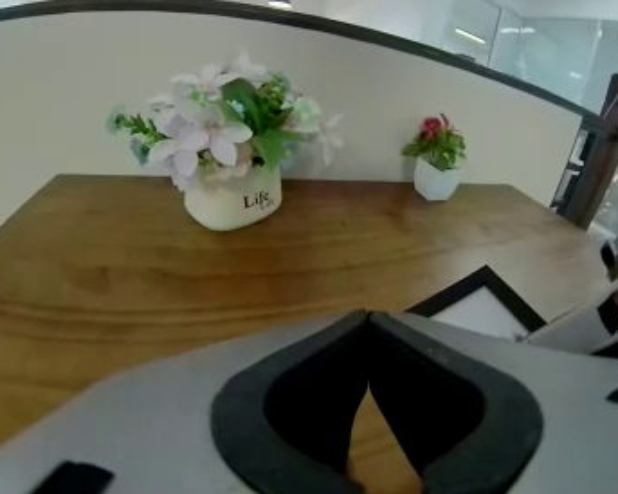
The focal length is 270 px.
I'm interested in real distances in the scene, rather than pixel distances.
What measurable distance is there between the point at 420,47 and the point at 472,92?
0.155 meters

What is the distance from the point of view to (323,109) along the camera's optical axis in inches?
15.90

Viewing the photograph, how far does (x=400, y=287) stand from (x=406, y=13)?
3546 mm

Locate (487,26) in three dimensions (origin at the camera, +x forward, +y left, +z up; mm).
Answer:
(2260, -2264, 2808)

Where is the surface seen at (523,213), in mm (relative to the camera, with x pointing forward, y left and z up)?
(455, -441, 50)

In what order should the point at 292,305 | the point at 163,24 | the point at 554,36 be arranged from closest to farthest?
the point at 292,305 → the point at 163,24 → the point at 554,36

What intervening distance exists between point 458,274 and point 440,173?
20.1 centimetres

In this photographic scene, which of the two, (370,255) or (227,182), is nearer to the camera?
(227,182)

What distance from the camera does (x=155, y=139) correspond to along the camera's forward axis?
251 millimetres

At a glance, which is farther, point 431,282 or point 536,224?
point 536,224

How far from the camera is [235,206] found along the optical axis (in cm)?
31.8

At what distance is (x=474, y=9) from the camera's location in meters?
2.133

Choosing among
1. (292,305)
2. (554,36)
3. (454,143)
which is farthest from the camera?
(554,36)

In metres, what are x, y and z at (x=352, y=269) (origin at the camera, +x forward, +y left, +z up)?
(0.302, -0.047, -0.026)

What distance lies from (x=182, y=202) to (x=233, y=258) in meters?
0.140

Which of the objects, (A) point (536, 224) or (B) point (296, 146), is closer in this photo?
(B) point (296, 146)

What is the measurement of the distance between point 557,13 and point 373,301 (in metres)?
4.227

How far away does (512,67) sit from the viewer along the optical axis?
2562 mm

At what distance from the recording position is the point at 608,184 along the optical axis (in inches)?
32.47

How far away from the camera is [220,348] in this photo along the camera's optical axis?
8.4cm

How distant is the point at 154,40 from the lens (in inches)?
11.76

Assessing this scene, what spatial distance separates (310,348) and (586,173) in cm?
144.1

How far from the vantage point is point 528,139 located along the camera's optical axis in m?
0.515
